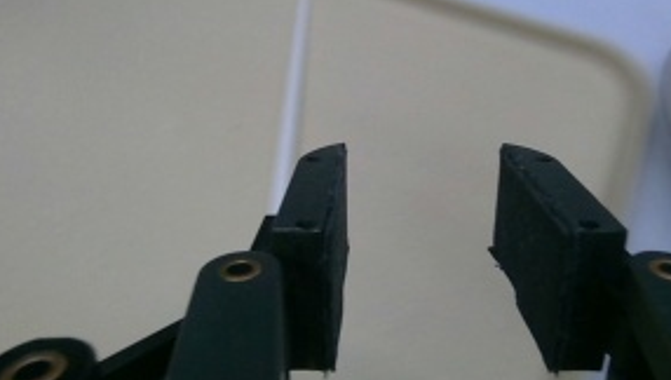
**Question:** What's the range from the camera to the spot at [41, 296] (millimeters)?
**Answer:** 194 mm

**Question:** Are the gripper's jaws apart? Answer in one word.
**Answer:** Yes

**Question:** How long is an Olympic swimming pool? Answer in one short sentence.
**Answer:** An Olympic swimming pool is 50 metres long.

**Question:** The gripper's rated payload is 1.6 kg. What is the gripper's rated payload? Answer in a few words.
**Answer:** 1.6 kg

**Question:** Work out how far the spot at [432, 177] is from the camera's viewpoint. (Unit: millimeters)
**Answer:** 210 mm

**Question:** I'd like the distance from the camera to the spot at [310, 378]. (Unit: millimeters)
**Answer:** 168 mm

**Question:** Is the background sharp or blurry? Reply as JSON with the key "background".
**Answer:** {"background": "blurry"}

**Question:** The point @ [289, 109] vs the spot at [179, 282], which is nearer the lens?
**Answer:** the spot at [179, 282]

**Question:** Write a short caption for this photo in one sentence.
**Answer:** An open black gripper hovers over a beige surface with a thin white line across it.

